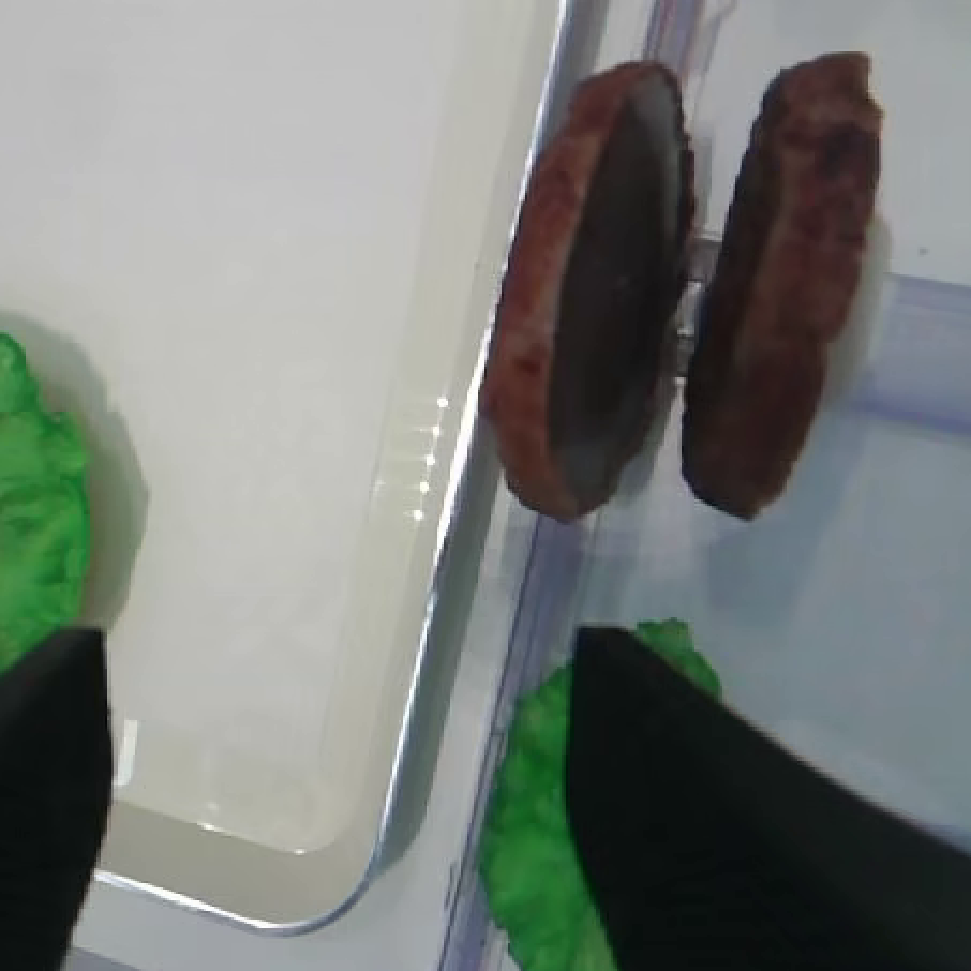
Along the gripper's own axes, the meat patties @ (768,305) is offset from the fingertips by 0.070 meters to the right, 0.032 meters up and 0.064 meters forward.
